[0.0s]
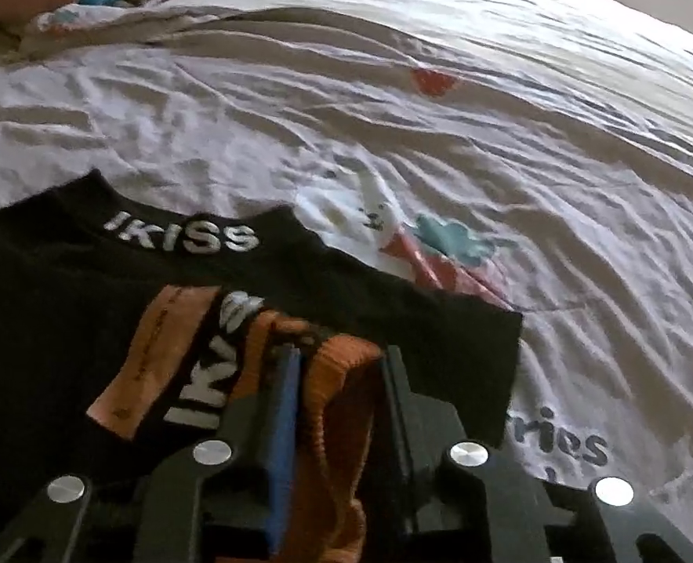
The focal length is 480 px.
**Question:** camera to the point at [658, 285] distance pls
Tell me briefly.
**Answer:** I'd estimate 10.9 inches.

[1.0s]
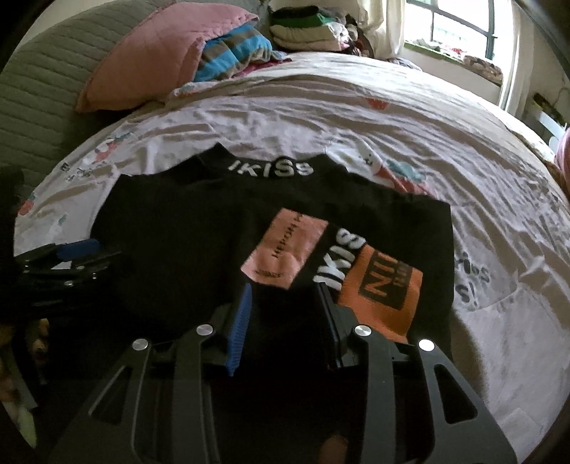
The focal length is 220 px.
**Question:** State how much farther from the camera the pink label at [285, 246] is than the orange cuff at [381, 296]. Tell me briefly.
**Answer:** 1.3 inches, approximately.

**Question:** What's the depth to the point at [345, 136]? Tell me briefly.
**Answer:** The depth is 11.5 inches.

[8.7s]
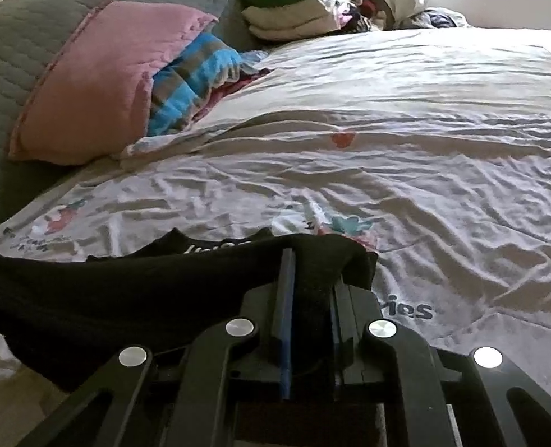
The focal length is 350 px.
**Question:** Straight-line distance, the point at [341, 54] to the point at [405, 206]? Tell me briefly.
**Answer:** Somewhere around 37.9 inches.

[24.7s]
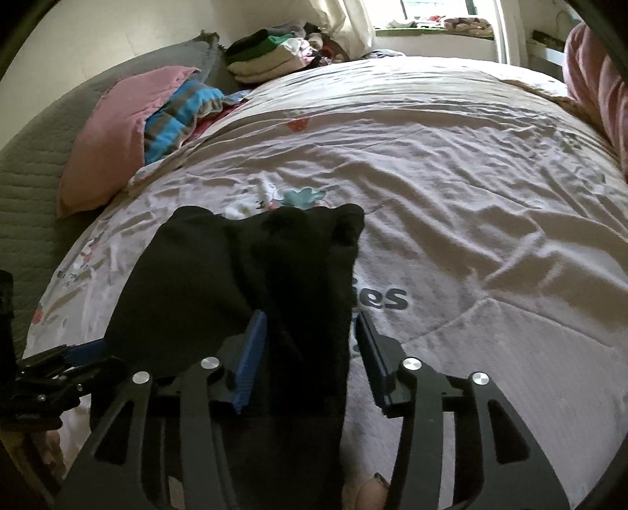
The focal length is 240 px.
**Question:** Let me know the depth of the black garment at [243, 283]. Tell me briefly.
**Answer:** Depth: 6.0 inches.

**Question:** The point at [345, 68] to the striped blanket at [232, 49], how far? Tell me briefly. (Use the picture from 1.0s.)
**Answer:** approx 19.4 inches

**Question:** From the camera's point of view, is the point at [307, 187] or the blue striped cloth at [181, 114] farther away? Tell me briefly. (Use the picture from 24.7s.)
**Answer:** Looks like the blue striped cloth at [181, 114].

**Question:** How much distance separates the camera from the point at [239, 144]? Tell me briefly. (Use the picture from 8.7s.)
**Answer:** 25.8 inches, roughly.

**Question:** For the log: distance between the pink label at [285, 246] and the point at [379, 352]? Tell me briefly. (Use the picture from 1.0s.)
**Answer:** I get 4.3 inches.

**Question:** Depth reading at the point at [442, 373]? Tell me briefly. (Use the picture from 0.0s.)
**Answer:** About 8.4 inches.

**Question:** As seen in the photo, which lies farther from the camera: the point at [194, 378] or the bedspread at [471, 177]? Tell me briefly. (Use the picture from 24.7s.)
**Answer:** Probably the bedspread at [471, 177].

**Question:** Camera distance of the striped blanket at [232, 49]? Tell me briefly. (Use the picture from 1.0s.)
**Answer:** It's roughly 19.6 inches from the lens.

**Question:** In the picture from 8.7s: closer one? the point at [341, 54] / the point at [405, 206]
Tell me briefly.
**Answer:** Going with the point at [405, 206].

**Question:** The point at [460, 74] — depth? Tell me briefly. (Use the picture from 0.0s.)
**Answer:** Its depth is about 18.8 inches.

